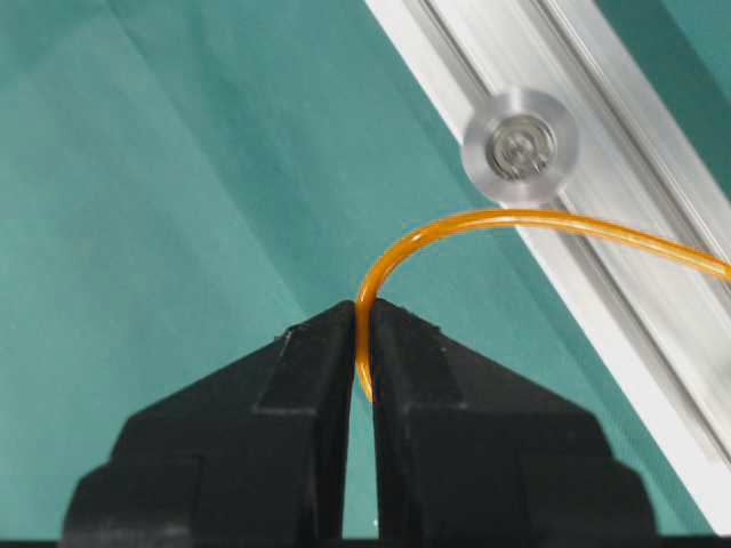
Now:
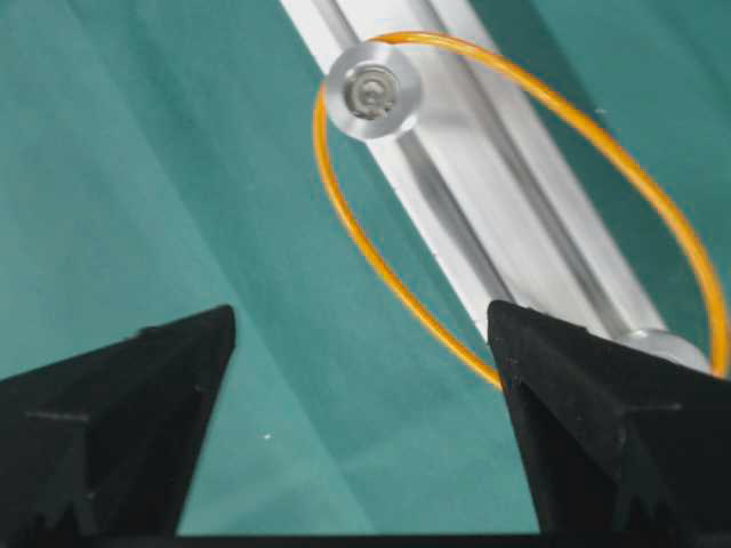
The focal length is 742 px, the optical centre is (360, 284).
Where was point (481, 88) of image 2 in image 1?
[632, 126]
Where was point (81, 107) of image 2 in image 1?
[150, 155]
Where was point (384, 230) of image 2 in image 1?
[506, 286]
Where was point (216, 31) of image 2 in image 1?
[302, 63]
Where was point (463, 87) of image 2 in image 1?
[610, 125]
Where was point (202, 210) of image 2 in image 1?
[293, 267]
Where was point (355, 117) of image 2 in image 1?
[500, 177]
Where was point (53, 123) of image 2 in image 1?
[118, 173]
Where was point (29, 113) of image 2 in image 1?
[90, 162]
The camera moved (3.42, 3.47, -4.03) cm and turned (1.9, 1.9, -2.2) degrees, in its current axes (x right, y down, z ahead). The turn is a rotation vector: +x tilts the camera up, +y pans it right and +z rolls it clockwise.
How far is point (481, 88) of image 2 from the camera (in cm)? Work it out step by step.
In image 1: (632, 126)
Lens distortion: small
Corrected for the turn = (632, 126) rotated by (-1.9, -1.9, 2.2) degrees = (608, 163)
Shift in x = 608 - 481 = 127 px
Pixels from centre = 608 - 360 = 248 px
Depth = (focal length · move right - pixels from centre · move ahead) / shift = (742 · 3.42 - 248 · (-4.03)) / 127 = (2537.64 - (-999.44)) / 127 = 3537.08 / 127 = 27.9 cm
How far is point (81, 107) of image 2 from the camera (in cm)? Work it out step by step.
In image 1: (150, 155)
Lens distortion: small
Corrected for the turn = (150, 155) rotated by (-1.9, -1.9, 2.2) degrees = (129, 171)
Shift in y = 171 - 107 = 64 px
Pixels from centre = 171 - 284 = -113 px
Depth = (focal length · move down - pixels from centre · move ahead) / shift = (742 · 3.47 - (-113) · (-4.03)) / 64 = (2574.74 - 455.39) / 64 = 2119.35 / 64 = 33.1 cm
